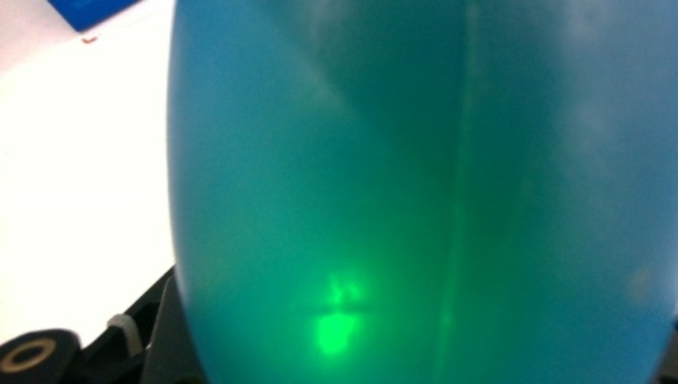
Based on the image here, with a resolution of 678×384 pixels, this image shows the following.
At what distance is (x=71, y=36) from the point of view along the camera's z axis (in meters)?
0.273

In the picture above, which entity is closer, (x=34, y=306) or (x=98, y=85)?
(x=34, y=306)

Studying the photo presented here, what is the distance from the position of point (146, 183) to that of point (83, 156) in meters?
0.053

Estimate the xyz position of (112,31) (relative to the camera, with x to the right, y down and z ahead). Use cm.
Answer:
(-17.8, -12.6, 27.2)

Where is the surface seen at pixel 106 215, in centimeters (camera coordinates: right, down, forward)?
(-14.0, 1.4, 20.9)

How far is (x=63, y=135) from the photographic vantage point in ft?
0.771

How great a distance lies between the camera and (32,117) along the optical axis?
0.243 meters

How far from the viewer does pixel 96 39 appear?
0.885 feet

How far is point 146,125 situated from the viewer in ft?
0.765

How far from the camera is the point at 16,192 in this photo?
0.721 feet

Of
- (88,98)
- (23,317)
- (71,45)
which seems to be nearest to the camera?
(23,317)

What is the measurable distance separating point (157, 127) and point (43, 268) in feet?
0.344

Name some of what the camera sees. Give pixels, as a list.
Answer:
- blue bottle wall (414, 192)

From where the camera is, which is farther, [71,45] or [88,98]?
[71,45]

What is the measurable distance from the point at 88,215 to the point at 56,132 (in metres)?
0.074

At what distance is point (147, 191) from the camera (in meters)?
0.213

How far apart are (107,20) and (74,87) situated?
0.220 feet

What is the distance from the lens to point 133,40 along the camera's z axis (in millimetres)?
266
